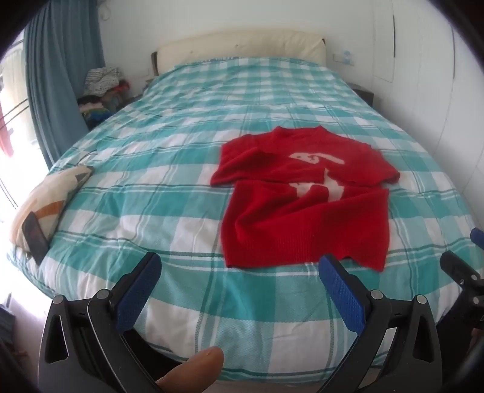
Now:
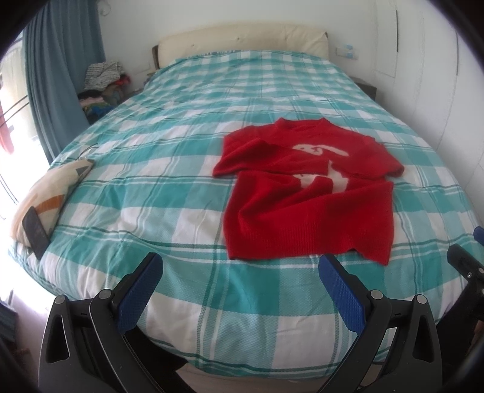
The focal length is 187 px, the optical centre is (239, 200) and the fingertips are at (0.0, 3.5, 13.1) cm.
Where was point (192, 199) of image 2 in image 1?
[190, 208]
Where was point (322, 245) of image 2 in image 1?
[317, 252]
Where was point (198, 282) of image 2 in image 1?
[196, 289]
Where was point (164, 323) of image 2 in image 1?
[163, 329]
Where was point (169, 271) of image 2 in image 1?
[168, 278]
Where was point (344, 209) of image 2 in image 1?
[339, 217]
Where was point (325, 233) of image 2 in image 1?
[321, 241]
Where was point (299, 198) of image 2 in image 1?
[295, 207]
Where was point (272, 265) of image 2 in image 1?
[268, 273]
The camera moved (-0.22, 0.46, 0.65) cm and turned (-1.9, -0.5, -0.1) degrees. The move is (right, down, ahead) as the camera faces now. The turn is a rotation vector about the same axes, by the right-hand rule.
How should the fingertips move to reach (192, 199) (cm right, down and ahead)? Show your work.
Same point in image 1: (190, 208)
Lens distortion: small
With the camera's turn undone = (190, 208) rotated by (1.9, 0.5, 0.1) degrees = (192, 202)
Parallax in y = 202 − 199 = 3 px, too small to triangulate
Depth by eye ≈ 35.4 cm
Right of the camera ≈ -9.2 cm
Down from the camera ≈ -0.2 cm
Offset = (right, down, depth) − fingertips = (-9.2, -0.2, 35.4) − (0.0, 3.5, 13.1) = (-9.2, -3.7, 22.3) cm
Is that point where the fingertips would close? no
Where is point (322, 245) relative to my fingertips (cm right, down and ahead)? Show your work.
Same point in image 1: (317, 252)
Lens distortion: small
With the camera's turn undone = (317, 252) rotated by (1.9, 0.5, 0.1) degrees = (318, 246)
Parallax in x = 318 − 322 = -4 px, too small to triangulate
Depth by eye ≈ 24.8 cm
Right of the camera ≈ 12.0 cm
Down from the camera ≈ 6.4 cm
Offset = (right, down, depth) − fingertips = (12.0, 6.4, 24.8) − (0.0, 3.5, 13.1) = (12.0, 2.9, 11.7) cm
Is that point where the fingertips would close? no
